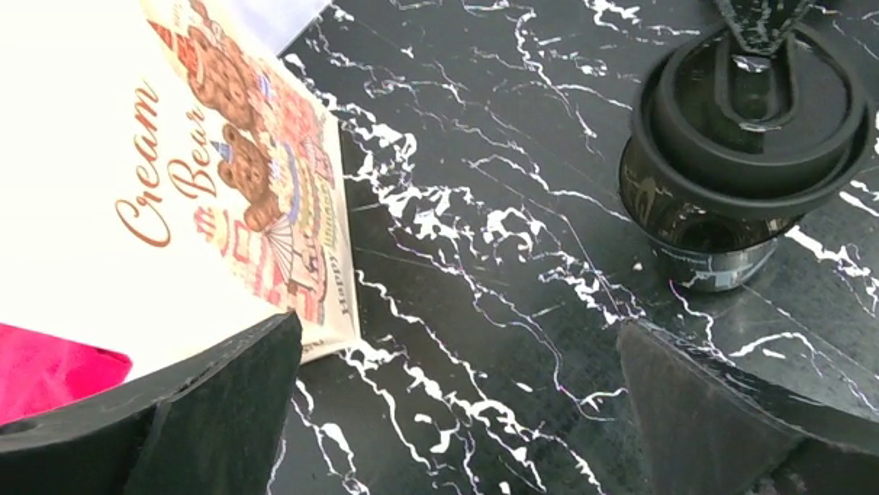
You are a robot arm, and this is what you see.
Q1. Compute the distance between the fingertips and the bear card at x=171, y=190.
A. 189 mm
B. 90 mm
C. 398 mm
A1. A

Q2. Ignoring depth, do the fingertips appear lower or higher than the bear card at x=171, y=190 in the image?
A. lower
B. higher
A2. A

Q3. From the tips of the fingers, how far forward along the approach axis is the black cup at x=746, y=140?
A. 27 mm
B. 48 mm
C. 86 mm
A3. C

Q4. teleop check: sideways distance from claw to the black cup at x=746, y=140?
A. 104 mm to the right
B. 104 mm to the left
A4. A

